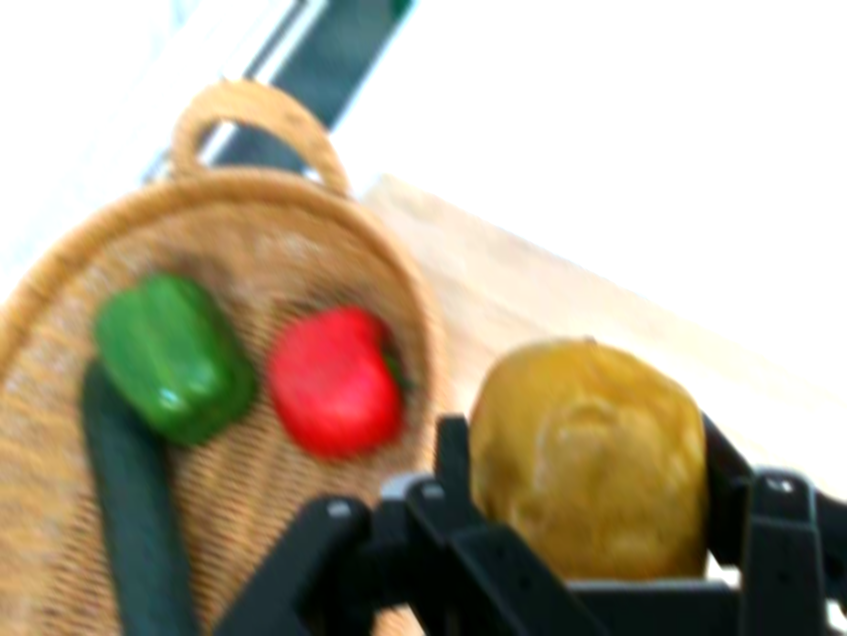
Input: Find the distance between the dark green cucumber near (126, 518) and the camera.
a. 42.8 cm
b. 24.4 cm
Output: a. 42.8 cm
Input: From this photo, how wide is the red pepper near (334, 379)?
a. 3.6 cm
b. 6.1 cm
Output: b. 6.1 cm
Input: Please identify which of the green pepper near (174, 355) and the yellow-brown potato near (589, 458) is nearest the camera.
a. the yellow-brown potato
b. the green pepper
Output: a. the yellow-brown potato
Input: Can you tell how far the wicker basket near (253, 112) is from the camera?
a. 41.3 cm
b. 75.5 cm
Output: a. 41.3 cm
